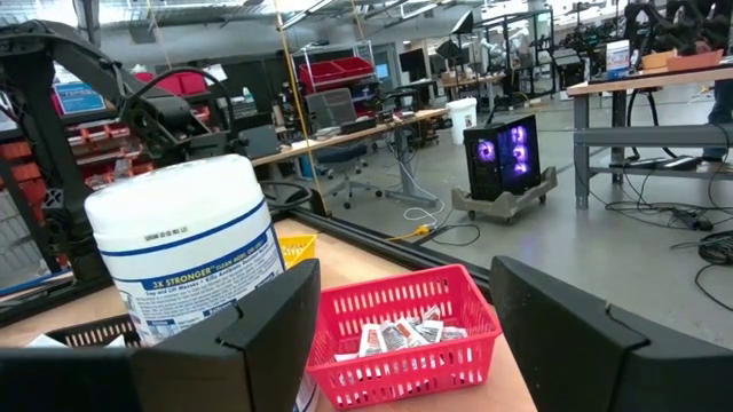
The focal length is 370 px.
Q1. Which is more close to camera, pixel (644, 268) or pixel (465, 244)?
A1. Pixel (644, 268)

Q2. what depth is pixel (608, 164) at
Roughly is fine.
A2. 2.4 meters

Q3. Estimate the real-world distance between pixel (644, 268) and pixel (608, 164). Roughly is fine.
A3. 1.1 meters

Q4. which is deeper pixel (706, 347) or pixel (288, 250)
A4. Pixel (288, 250)

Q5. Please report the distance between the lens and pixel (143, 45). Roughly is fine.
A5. 4.0 meters

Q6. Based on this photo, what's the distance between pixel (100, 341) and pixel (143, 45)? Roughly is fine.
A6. 4.6 meters

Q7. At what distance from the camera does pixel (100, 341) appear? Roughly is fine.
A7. 0.4 meters

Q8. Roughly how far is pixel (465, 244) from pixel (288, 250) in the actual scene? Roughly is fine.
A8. 1.8 meters

